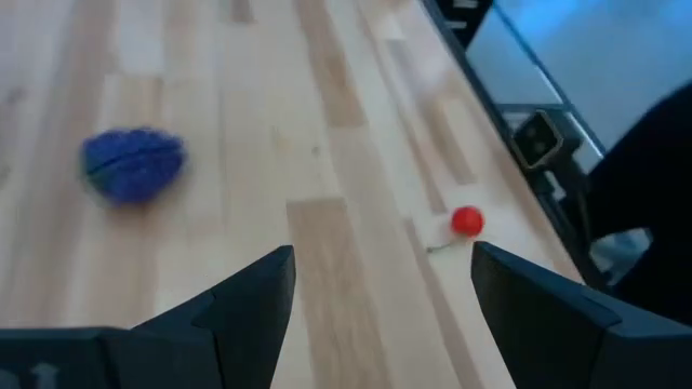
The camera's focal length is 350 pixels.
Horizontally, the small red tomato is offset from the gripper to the right.
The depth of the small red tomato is 274mm.
